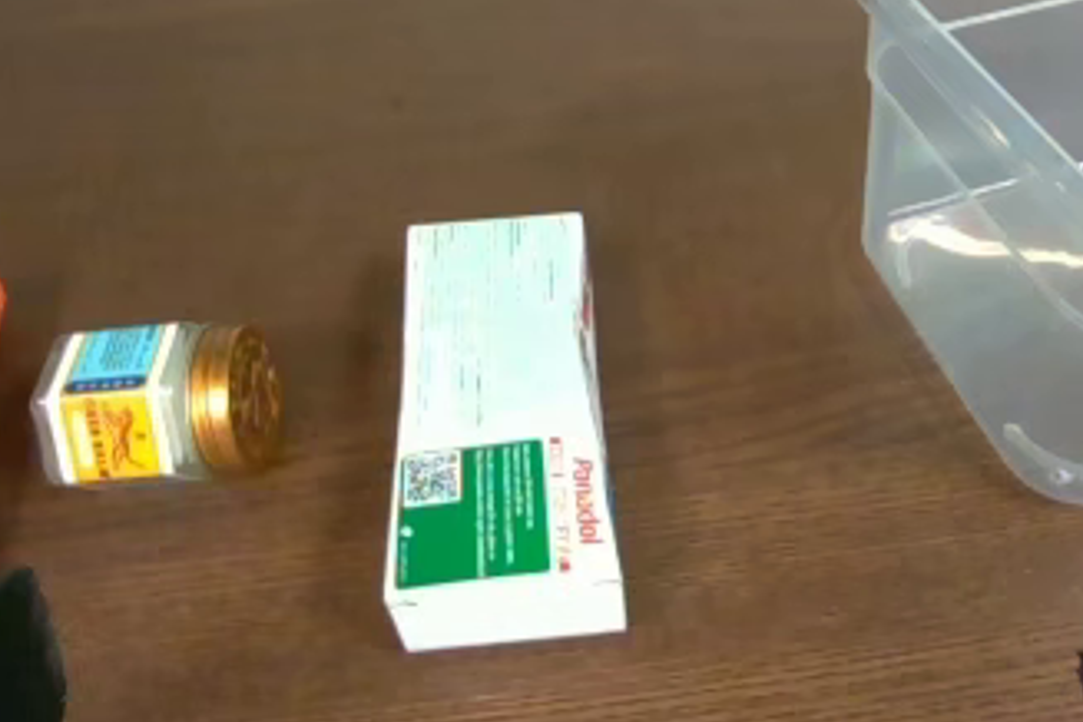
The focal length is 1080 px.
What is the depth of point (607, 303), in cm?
32.8
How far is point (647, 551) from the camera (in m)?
0.264
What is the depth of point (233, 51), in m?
0.453
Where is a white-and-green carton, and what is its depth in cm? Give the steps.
Position in the image: (505, 548)
Opposite edges: (399, 440), (600, 420)
Apparent size = sqrt((600 - 399)**2 + (440 - 420)**2) = 202 px
Physical size ~ 4.8 cm
Distance from the camera = focal length * physical size / apparent size = 1080 * 4.8 / 202 = 25.7 cm
